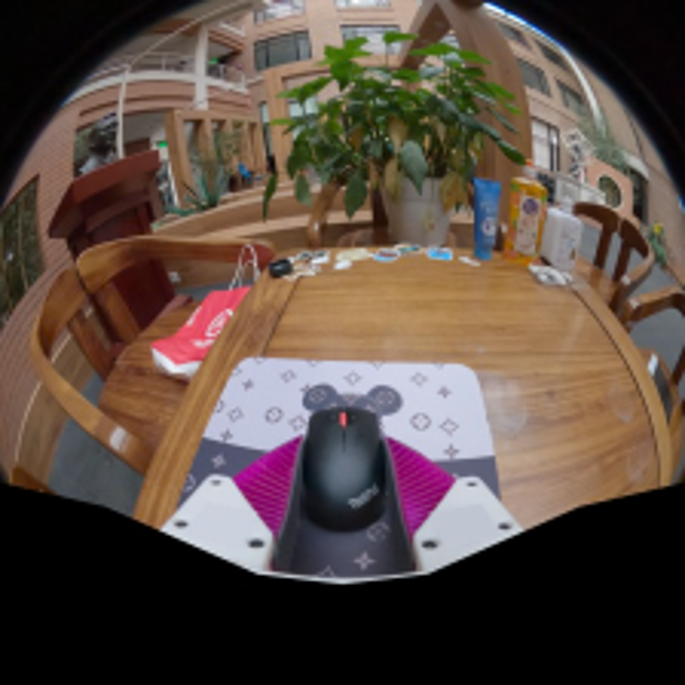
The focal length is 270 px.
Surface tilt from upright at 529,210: 0 deg
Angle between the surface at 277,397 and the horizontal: 1 deg
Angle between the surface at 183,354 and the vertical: 74 deg
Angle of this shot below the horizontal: 41 deg
